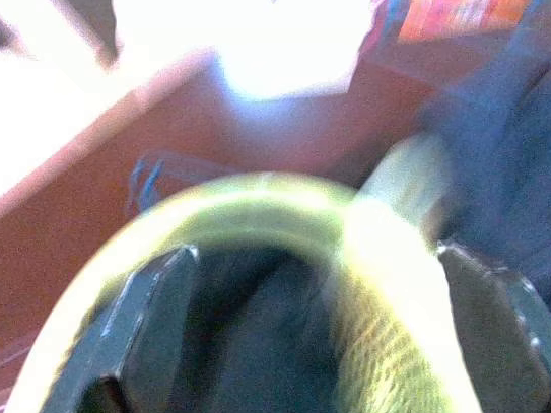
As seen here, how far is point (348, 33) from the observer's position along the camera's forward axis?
20.63 inches

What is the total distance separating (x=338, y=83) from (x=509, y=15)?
0.197 meters

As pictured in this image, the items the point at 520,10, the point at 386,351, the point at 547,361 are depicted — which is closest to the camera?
the point at 547,361

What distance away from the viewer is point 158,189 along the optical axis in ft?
1.559

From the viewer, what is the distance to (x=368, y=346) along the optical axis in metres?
0.230

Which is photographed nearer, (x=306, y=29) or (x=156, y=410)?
(x=156, y=410)

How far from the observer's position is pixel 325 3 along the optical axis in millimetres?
581

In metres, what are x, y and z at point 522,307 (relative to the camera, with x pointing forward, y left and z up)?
(0.074, -0.045, -0.018)

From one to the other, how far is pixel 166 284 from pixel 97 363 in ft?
0.073

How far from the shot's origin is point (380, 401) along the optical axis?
0.218 m

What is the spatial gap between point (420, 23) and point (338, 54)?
0.335 feet

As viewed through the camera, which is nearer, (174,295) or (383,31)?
(174,295)

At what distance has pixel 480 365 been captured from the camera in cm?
8.5

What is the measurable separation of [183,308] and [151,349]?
0.019 metres

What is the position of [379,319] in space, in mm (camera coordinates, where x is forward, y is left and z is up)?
(229, -58, -63)

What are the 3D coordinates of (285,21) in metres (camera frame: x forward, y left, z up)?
(0.591, -0.015, 0.265)

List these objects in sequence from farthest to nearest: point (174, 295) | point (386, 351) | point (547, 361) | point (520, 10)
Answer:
point (520, 10) → point (386, 351) → point (174, 295) → point (547, 361)

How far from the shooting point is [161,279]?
0.277 ft

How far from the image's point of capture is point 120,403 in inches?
2.64

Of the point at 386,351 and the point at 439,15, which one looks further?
the point at 439,15

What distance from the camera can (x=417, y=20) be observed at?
49.2cm
